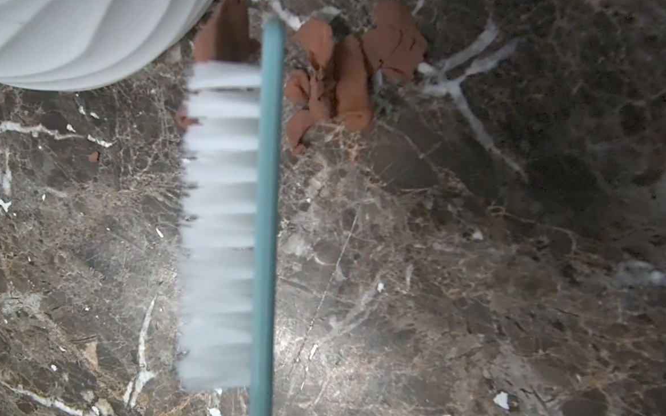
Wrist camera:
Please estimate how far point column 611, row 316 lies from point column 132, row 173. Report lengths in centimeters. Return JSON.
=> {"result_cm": 23}
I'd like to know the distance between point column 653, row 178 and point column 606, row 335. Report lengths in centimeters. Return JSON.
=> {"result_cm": 6}
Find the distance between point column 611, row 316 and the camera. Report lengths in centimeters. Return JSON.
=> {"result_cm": 18}
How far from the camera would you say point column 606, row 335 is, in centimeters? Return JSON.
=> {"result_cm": 18}
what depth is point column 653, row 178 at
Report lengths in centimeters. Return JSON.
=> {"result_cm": 17}
